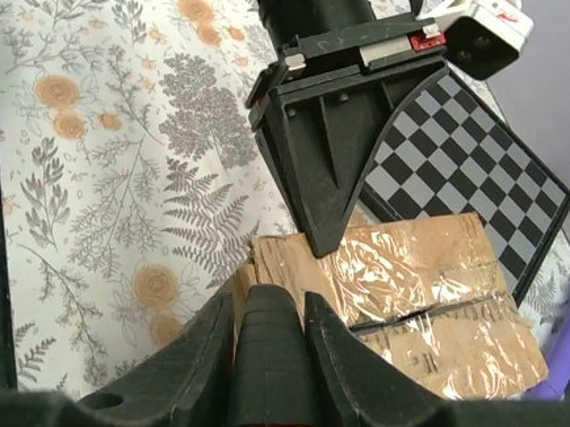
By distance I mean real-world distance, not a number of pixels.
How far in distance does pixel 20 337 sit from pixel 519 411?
16.28 inches

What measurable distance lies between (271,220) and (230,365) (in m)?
0.412

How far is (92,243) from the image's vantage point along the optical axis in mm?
437

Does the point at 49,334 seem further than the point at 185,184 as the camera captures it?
No

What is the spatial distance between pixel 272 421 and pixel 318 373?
0.013m

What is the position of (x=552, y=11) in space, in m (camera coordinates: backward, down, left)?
(-0.779, -0.299, -0.395)

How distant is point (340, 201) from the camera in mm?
270

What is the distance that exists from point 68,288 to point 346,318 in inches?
10.17

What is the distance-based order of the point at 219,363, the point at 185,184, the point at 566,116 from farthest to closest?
the point at 566,116, the point at 185,184, the point at 219,363

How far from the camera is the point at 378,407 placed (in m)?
0.070

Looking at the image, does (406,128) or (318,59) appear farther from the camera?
(406,128)

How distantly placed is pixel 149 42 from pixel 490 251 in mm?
435

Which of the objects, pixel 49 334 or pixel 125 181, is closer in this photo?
pixel 49 334

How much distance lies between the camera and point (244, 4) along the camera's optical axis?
0.680 m

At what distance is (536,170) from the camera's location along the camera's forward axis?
0.747 metres

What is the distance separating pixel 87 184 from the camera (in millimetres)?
462

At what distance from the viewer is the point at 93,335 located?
15.78 inches

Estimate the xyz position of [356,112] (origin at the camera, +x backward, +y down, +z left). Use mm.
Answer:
(-275, -53, -38)

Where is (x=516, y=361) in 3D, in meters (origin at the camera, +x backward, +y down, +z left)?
(-0.279, 0.081, -0.126)

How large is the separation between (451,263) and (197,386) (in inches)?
9.55

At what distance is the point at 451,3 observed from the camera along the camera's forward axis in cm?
28.8

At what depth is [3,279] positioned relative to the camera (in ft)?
1.297

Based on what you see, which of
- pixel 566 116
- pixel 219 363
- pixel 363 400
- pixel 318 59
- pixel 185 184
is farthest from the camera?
pixel 566 116
